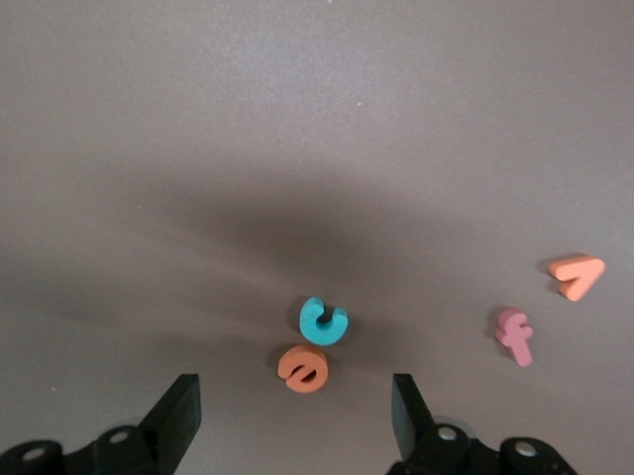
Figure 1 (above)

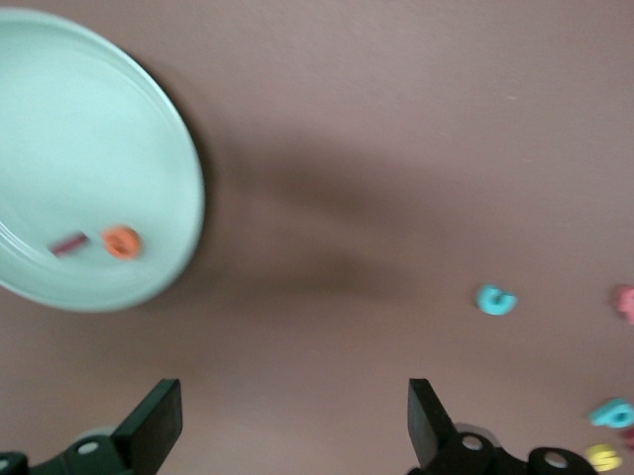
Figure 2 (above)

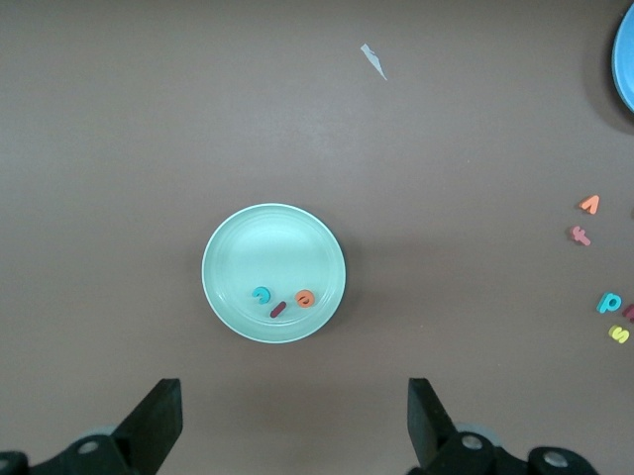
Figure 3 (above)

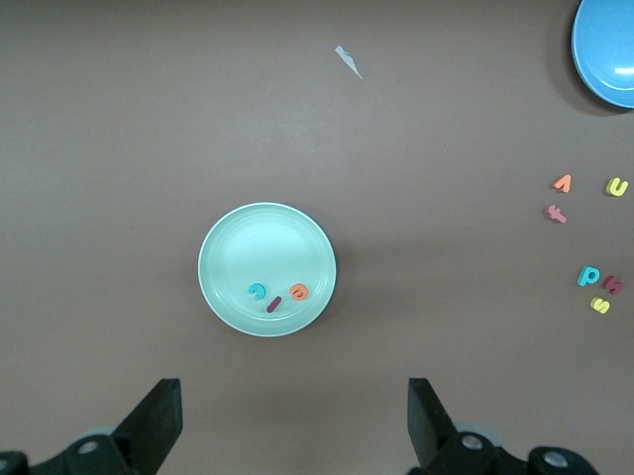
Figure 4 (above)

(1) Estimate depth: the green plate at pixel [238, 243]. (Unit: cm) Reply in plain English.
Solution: About 56.3 cm.
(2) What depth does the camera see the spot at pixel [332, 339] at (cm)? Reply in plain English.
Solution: It's about 59.4 cm away.
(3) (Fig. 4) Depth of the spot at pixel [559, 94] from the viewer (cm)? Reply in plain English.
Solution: I'd say 54.4 cm.
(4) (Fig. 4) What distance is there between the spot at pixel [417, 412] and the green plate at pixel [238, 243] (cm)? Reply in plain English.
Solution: roughly 45.9 cm
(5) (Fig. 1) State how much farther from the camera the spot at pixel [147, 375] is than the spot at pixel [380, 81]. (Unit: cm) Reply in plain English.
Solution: 3.4 cm.
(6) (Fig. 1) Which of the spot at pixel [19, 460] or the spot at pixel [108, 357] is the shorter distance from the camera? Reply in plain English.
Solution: Pretty sure it's the spot at pixel [19, 460].
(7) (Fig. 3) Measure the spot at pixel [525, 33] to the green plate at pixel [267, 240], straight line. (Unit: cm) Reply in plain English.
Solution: Estimated: 44.0 cm.
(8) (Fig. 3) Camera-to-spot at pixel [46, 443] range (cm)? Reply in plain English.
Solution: About 60.0 cm from the camera.
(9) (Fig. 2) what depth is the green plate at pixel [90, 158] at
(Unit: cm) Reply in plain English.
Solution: It's about 27.1 cm away.
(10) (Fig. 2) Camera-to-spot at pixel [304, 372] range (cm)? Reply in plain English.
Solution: About 33.6 cm.
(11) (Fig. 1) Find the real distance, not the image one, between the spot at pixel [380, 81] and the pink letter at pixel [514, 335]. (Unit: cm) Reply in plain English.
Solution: ~14.9 cm
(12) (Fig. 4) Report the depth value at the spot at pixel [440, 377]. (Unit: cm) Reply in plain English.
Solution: Close to 60.7 cm.
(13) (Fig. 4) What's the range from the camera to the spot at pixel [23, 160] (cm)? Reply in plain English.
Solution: Approximately 54.7 cm.
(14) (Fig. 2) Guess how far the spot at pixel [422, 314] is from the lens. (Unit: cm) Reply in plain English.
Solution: 31.2 cm from the camera.
